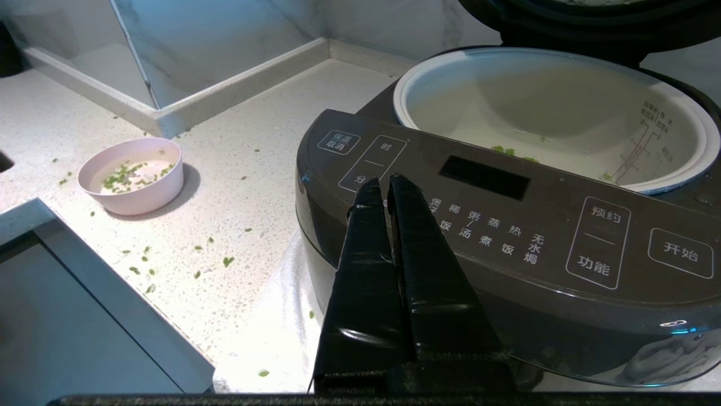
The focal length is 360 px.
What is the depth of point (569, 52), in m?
0.36
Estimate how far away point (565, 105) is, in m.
0.37
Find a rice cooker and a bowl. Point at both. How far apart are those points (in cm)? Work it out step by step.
Rice cooker: at (554, 142), depth ~ 37.3 cm
Bowl: at (131, 175), depth ~ 44.7 cm
Difference across the image ~ 48.7 cm
Depth difference = 44.7 - 37.3 = 7.4 cm
Distance = sqrt(difference across the image**2 + depth difference**2) = sqrt(48.7**2 + 7.4**2) = 49.3 cm
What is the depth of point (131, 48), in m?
0.48
